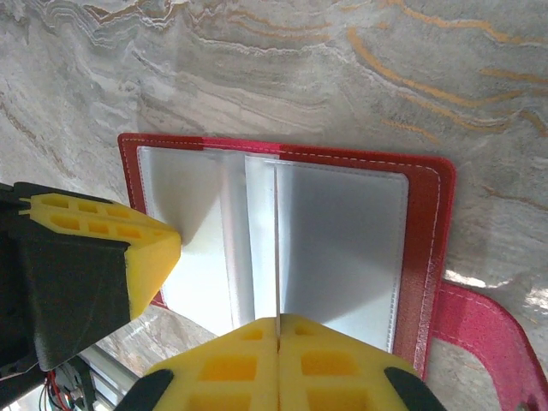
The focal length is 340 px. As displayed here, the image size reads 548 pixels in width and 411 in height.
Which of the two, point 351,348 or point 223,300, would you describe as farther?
point 223,300

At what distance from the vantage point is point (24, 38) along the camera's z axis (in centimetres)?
21.6

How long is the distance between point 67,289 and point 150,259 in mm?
31

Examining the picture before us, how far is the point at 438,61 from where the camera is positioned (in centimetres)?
9.1

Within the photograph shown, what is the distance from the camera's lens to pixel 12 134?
0.274 metres

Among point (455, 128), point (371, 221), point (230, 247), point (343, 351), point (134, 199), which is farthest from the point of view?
point (134, 199)

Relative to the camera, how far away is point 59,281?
0.117 m

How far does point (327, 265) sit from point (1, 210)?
0.122m

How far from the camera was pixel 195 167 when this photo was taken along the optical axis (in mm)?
150

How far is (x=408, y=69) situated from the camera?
96 mm

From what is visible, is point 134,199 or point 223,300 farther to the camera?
point 134,199

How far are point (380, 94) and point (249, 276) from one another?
9.3 centimetres

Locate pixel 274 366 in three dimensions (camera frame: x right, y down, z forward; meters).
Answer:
(0.000, 0.031, 0.064)

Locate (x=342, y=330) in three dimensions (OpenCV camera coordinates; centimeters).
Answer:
(2.7, 5.1, 13.6)

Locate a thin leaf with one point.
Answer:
(276,240)

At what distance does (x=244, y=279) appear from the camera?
152 millimetres

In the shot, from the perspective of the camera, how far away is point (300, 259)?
0.136 metres

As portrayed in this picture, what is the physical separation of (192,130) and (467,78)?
0.362ft
